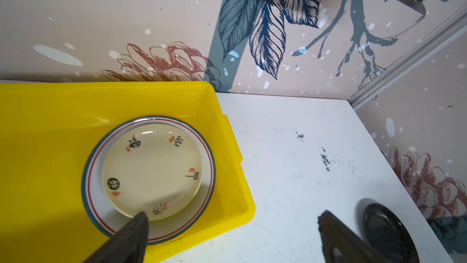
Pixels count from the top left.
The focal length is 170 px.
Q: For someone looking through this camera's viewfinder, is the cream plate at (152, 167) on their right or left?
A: Left.
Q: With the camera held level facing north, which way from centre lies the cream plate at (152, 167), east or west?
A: West.
